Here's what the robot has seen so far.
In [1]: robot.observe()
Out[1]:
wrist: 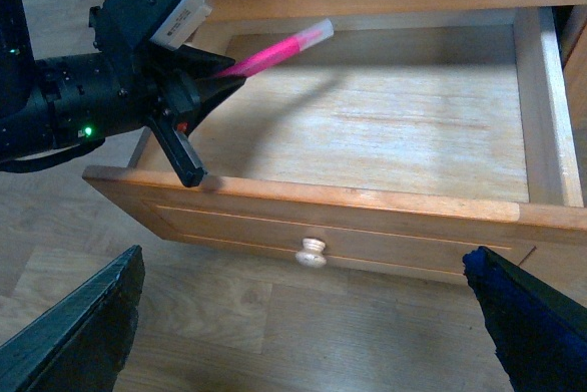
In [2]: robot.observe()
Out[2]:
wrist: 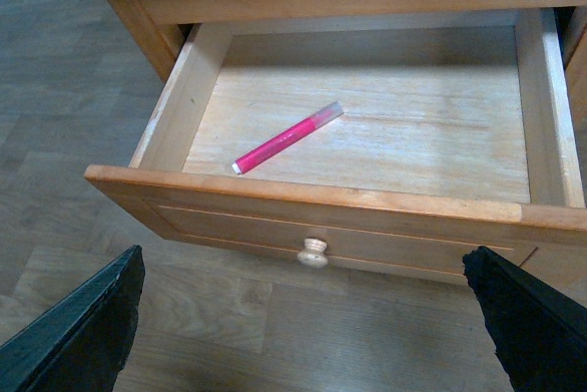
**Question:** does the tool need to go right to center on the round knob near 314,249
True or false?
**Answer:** true

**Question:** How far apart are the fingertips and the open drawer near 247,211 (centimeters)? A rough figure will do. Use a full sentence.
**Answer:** Right now, the open drawer near 247,211 is 20 centimetres from the gripper tips.

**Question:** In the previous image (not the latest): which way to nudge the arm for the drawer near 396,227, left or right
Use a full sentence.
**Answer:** Compared with the jaws, the drawer near 396,227 is off to the right.

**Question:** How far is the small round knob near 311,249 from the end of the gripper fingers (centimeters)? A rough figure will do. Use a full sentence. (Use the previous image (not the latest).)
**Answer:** The gap between the jaw tips and the small round knob near 311,249 is about 22 centimetres.

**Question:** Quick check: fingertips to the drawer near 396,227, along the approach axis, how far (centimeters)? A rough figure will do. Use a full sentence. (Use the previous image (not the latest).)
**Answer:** The along-axis distance from the fingertips to the drawer near 396,227 works out to 13 centimetres.

